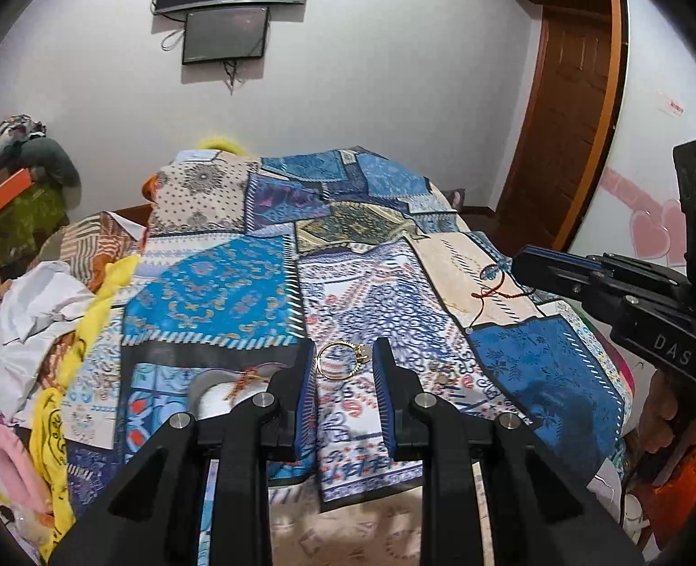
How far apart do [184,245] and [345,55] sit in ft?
4.24

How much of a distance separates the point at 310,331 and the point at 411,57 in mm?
1646

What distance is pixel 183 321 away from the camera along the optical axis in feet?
0.88

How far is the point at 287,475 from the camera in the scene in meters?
0.18

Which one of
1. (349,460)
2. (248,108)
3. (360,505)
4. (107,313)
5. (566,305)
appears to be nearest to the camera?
(360,505)

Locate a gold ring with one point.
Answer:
(362,352)

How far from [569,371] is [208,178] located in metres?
0.73

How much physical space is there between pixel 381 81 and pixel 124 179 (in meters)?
1.51

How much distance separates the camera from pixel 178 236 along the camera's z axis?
0.50 m

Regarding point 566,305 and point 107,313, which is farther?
point 566,305

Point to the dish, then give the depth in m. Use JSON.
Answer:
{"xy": [199, 384], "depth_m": 0.204}

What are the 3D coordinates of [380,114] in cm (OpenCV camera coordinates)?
(18.5, -96.2, 138.9)

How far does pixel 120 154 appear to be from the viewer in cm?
98.1

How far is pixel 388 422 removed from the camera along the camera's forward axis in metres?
0.08

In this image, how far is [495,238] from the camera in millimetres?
1902

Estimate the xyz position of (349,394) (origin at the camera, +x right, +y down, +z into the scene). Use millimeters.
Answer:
(1, 90, 214)

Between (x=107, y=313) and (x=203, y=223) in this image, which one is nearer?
(x=107, y=313)

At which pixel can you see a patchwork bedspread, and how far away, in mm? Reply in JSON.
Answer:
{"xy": [218, 298], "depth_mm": 316}

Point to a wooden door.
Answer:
[568,120]

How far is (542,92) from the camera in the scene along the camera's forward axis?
4.307 feet

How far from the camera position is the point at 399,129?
1.49m
